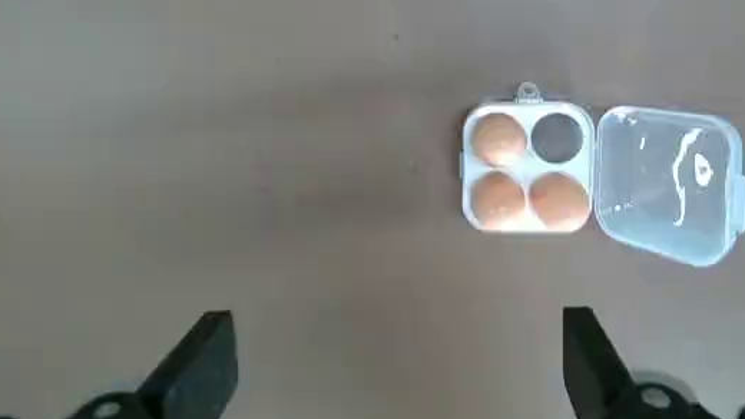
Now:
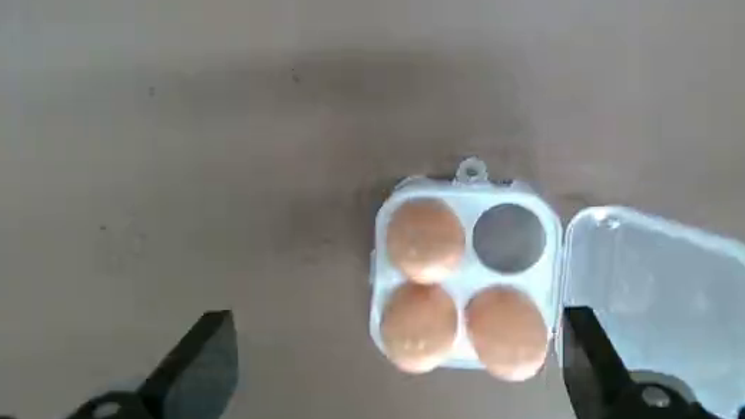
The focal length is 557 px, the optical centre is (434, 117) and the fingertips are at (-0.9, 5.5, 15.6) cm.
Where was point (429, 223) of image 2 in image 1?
[501, 128]
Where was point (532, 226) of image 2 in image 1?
[573, 128]
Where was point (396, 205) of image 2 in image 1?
[476, 118]
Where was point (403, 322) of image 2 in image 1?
[487, 196]
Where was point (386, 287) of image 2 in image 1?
[472, 176]
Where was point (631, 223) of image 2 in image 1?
[644, 118]
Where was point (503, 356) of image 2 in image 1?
[559, 216]
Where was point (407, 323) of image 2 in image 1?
[490, 197]
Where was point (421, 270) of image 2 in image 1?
[497, 162]
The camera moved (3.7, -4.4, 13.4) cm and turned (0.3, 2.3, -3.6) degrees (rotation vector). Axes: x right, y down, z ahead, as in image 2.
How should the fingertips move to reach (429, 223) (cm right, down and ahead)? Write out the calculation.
In image 1: (501, 128)
Lens distortion: small
With the camera's turn undone = (501, 128) rotated by (-0.3, -2.3, 3.6) degrees = (478, 134)
Disparity in y = 134 - 223 = -89 px
Pixels from centre = 134 - 117 = 17 px
Depth = (focal length × move down - pixels from centre × move ahead) / disparity = (557 × (-4.4) - 17 × 13.4) / (-89) = (-2450.8 - 227.8) / (-89) = -2678.6 / (-89) = 30.1 cm
Right of the camera = (x - centre x) × depth / focal length = (429 - 434) × 30.1 / 557 = -0.3 cm
Down from the camera = (y - centre y) × depth / focal length = (223 - 117) × 30.1 / 557 = 5.7 cm
From the fingertips = (right, down, depth) - fingertips = (-0.3, 5.7, 30.1) - (-0.9, 5.5, 15.6) = (0.6, 0.2, 14.5) cm
Would closing now pinch that exact spot? no
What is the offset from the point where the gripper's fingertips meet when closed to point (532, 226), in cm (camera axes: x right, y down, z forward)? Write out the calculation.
In image 1: (573, 128)
Lens distortion: small
With the camera's turn undone = (573, 128) rotated by (-0.3, -2.3, 3.6) degrees = (548, 139)
Disparity in y = 139 - 226 = -87 px
Pixels from centre = 139 - 117 = 22 px
Depth = (focal length × move down - pixels from centre × move ahead) / disparity = (557 × (-4.4) - 22 × 13.4) / (-87) = (-2450.8 - 294.8) / (-87) = -2745.6 / (-87) = 31.6 cm
Right of the camera = (x - centre x) × depth / focal length = (532 - 434) × 31.6 / 557 = 5.6 cm
Down from the camera = (y - centre y) × depth / focal length = (226 - 117) × 31.6 / 557 = 6.2 cm
From the fingertips = (right, down, depth) - fingertips = (5.6, 6.2, 31.6) - (-0.9, 5.5, 15.6) = (6.5, 0.7, 16.0) cm
Would closing now pinch that exact spot? no
